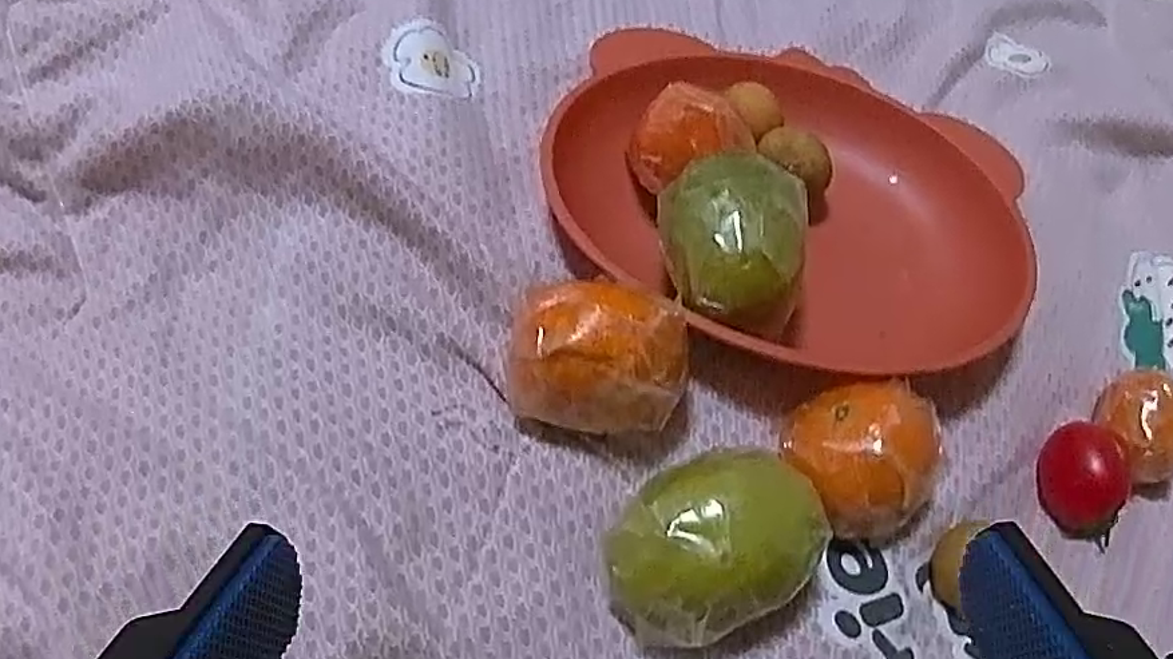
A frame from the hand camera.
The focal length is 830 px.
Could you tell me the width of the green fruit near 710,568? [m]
Around 0.051 m

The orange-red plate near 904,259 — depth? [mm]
Around 263 mm

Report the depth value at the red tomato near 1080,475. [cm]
Around 21.5 cm

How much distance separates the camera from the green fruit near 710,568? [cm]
Around 16.6 cm

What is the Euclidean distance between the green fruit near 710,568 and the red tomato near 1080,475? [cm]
Around 12.7 cm

